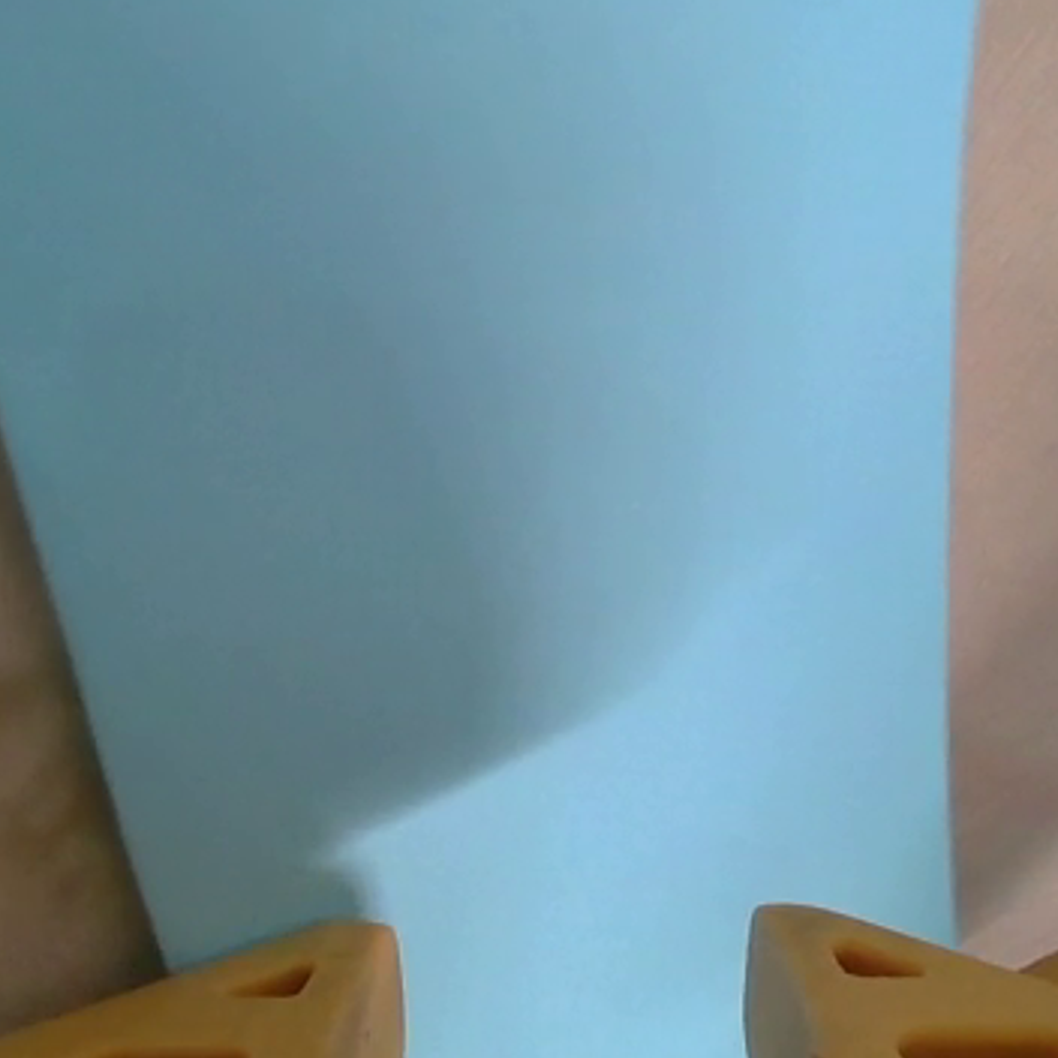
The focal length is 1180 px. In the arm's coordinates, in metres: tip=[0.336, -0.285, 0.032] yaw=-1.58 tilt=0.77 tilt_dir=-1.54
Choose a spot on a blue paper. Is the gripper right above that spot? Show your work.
Blue paper: pixel (449, 202)
Where the gripper would land: (451, 873)
Error right in the picture ≈ 0.001 m
Error up in the picture ≈ 0.057 m
Picture right, in the arm's axes = (cos(yaw), sin(yaw)) = (cos(-1.58), sin(-1.58)) = (-0.009, -1.000)
Picture up, in the arm's axes = (-sin(yaw), cos(yaw)) = (1.000, -0.009)
Move = error right * picture right + error up * picture up = 0.001 * (-0.009, -1.000) + 0.057 * (1.000, -0.009) = (0.057, -0.002) m
Target = tip + move = (0.336, -0.285) + (0.057, -0.002) = (0.393, -0.287) m
Length of the move = sqrt(0.057^2 + (-0.002)^2) = 0.057 m
Lined up (within 0.02 m)? 0.057 >= 0.02, so no
